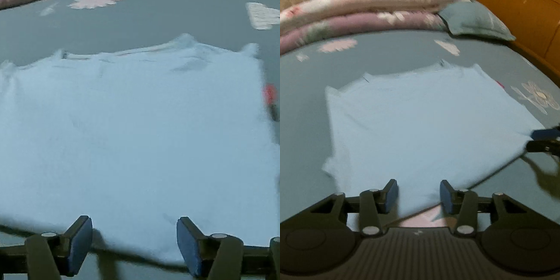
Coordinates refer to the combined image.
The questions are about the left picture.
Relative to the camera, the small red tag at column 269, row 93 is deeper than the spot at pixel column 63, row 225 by 50 mm.
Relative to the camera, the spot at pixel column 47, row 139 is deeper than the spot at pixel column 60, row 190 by 50 mm.
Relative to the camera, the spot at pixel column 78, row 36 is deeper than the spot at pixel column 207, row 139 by 230 mm.
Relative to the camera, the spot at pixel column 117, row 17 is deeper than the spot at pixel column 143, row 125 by 242 mm.
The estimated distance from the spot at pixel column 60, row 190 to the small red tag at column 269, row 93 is 201 mm.
